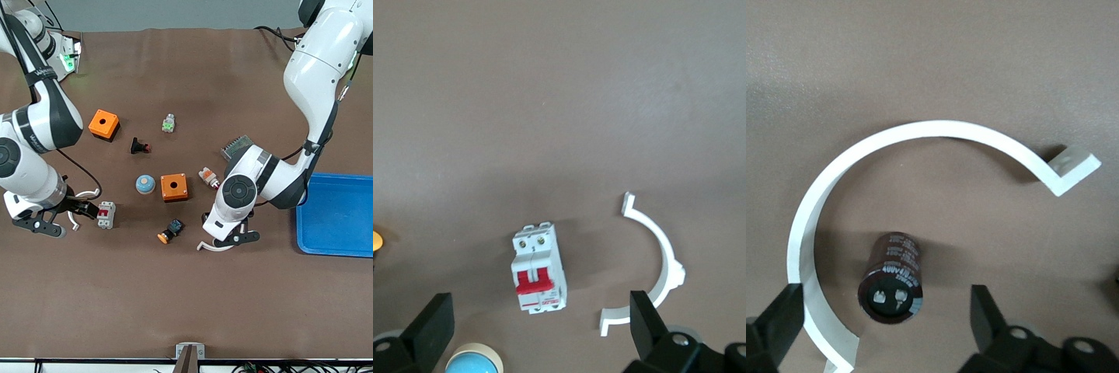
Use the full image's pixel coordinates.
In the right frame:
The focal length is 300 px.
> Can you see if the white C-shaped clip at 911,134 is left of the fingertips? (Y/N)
N
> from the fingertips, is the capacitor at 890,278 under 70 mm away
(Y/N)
Y
